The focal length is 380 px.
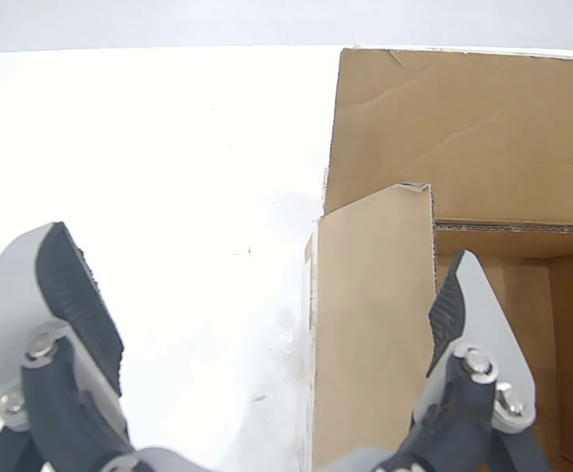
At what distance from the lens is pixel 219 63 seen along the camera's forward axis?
0.489m

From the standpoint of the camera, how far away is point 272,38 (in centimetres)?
118.1

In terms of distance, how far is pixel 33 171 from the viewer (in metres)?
0.455

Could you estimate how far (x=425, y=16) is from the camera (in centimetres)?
122.1

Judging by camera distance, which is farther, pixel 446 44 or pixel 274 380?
pixel 446 44

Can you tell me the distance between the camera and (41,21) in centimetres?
115.6

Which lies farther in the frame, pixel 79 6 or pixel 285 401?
pixel 79 6

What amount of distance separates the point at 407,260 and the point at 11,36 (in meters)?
1.518

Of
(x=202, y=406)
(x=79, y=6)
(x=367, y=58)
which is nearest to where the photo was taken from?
(x=367, y=58)

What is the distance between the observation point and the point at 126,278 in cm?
43.8

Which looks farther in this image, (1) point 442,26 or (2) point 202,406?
(1) point 442,26

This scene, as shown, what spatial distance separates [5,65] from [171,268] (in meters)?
0.374

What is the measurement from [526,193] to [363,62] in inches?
6.40

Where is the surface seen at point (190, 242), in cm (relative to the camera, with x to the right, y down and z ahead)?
(-11.7, 0.8, 44.9)

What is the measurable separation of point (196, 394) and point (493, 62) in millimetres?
414

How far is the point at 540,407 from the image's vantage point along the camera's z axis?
1.382ft

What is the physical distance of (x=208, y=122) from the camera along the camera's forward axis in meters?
0.475

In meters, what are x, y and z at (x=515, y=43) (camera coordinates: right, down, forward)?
(0.750, -0.630, 1.219)

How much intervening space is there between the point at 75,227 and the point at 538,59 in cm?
48.0

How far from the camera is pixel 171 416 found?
412mm

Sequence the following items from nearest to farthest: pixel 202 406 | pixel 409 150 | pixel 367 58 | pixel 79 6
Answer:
pixel 367 58
pixel 409 150
pixel 202 406
pixel 79 6

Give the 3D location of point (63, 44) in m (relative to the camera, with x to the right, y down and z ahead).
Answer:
(-0.724, -0.626, 1.144)

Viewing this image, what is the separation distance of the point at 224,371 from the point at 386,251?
0.950 ft
